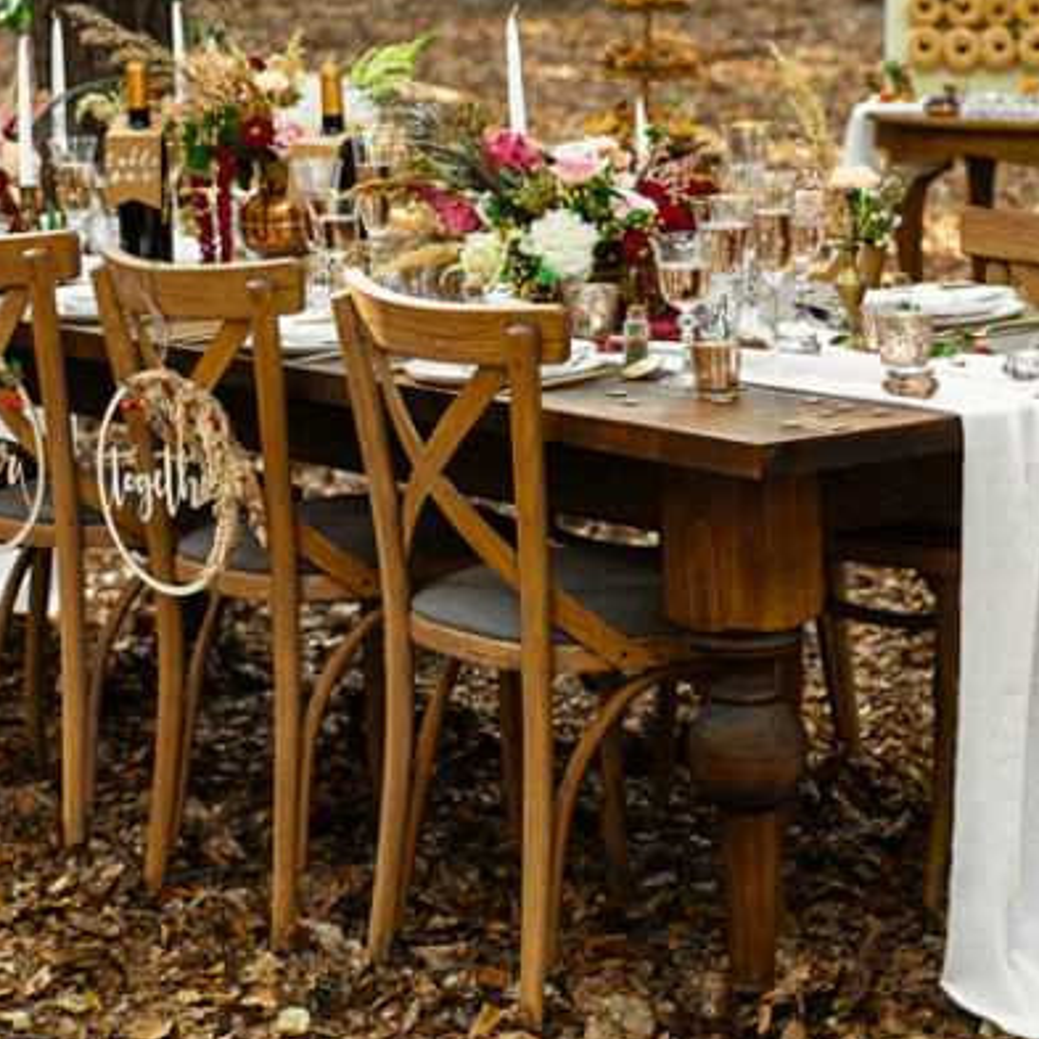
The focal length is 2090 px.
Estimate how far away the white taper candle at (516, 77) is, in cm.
359.1
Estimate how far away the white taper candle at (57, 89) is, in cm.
452.3
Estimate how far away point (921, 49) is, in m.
6.92
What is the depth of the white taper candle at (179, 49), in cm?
403.9
